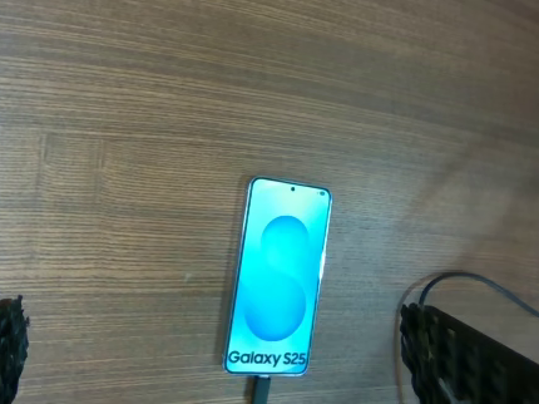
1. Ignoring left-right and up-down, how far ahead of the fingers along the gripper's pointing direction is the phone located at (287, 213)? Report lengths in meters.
around 0.195 meters
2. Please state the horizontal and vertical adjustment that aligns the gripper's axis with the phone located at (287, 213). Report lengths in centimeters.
right by 5.0 centimeters and down by 8.7 centimeters
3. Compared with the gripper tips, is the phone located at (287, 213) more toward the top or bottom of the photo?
top
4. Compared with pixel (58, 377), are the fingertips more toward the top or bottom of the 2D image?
top
